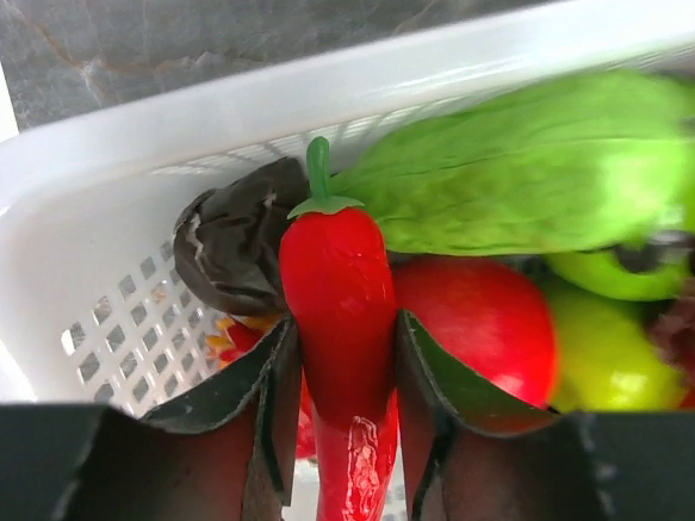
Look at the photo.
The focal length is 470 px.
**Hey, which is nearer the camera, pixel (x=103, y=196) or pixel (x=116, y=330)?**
pixel (x=103, y=196)

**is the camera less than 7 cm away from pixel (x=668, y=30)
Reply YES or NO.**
NO

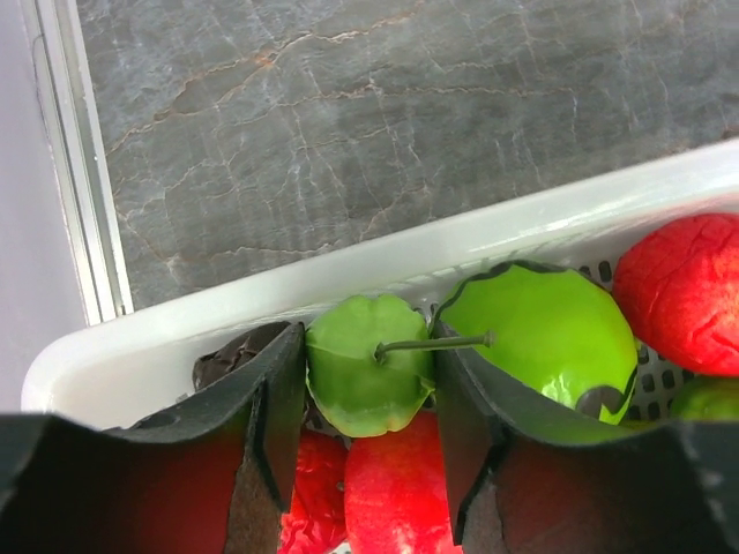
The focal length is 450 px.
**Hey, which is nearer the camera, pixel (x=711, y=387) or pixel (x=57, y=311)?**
pixel (x=711, y=387)

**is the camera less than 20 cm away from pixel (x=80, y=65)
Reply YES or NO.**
NO

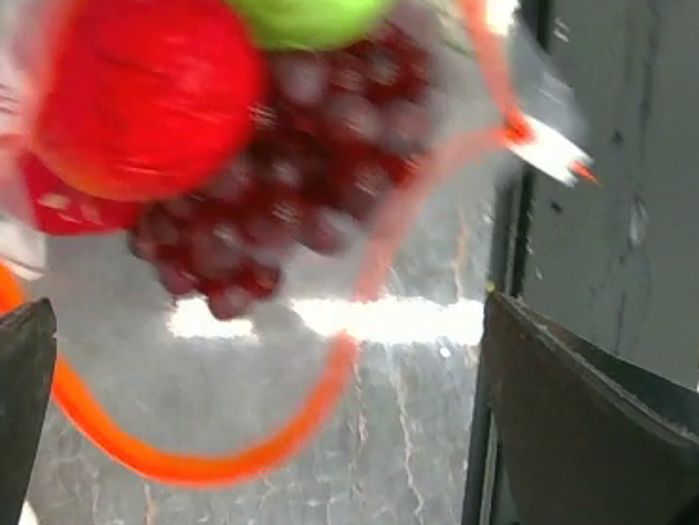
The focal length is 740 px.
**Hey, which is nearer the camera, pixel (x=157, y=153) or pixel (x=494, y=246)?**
pixel (x=157, y=153)

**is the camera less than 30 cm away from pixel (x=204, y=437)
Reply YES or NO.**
NO

